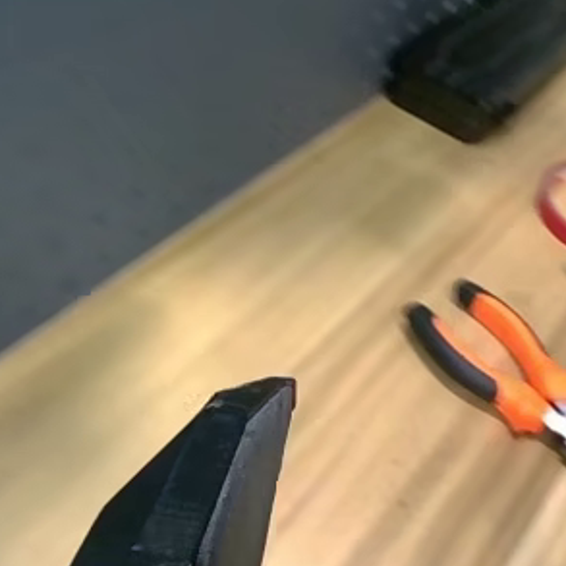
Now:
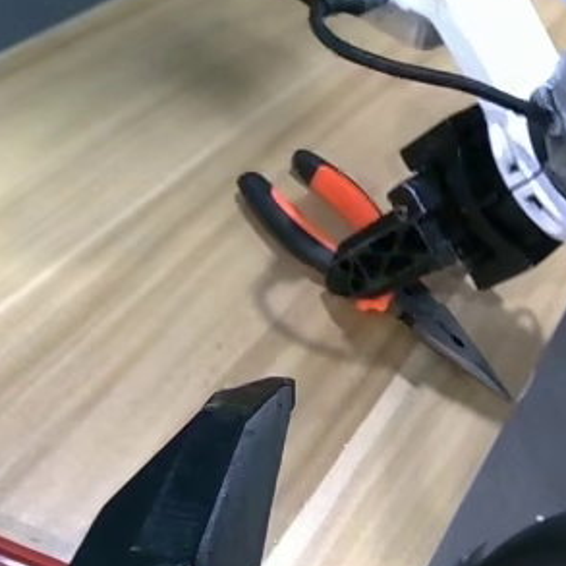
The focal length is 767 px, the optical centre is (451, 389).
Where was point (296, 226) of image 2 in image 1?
[453, 351]
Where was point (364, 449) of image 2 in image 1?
[530, 555]
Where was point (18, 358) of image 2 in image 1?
hidden
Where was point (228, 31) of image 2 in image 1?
[389, 171]
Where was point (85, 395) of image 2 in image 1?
[283, 512]
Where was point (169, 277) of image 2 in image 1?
[348, 400]
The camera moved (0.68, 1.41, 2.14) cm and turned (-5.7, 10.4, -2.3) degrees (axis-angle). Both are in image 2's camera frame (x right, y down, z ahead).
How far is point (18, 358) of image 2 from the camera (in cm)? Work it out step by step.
Same point in image 1: hidden, so can't triangulate
Estimated depth ≈ 28.2 cm
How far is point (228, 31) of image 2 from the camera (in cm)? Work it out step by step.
Same point in image 1: (389, 171)
Lens distortion: small
With the camera's turn undone = (389, 171) rotated by (5.7, -10.4, 2.3) degrees = (251, 72)
Disparity in y = 72 - 31 = 41 px
Pixels from centre = 72 - 389 = -317 px
Depth = (focal length · move down - pixels from centre · move ahead) / disparity = (767 · 1.41 - (-317) · 2.14) / 41 = (1081.47 - (-678.38)) / 41 = 1759.85 / 41 = 42.9 cm
